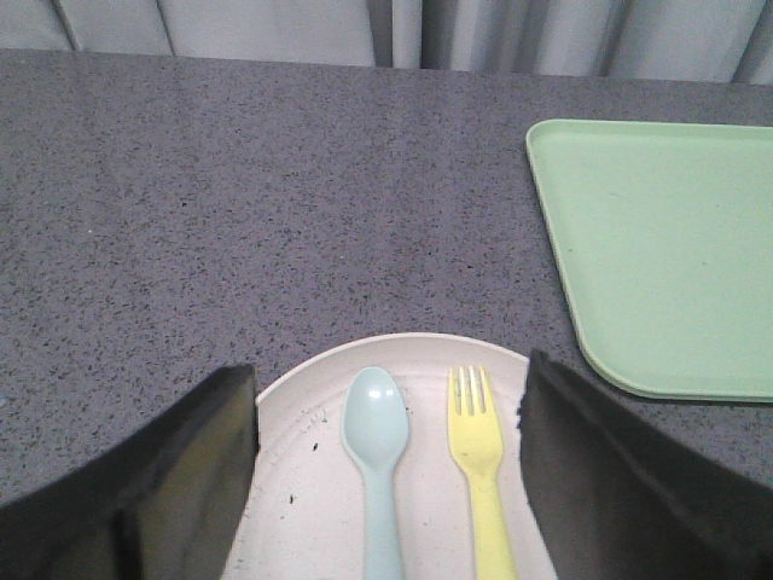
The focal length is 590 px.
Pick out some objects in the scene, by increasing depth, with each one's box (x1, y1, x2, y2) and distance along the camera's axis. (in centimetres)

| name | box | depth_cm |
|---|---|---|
| white round plate | [222, 334, 556, 580] | 26.5 |
| yellow fork | [447, 366, 517, 580] | 28.8 |
| light blue spoon | [342, 367, 409, 580] | 28.9 |
| green tray | [527, 120, 773, 401] | 40.8 |

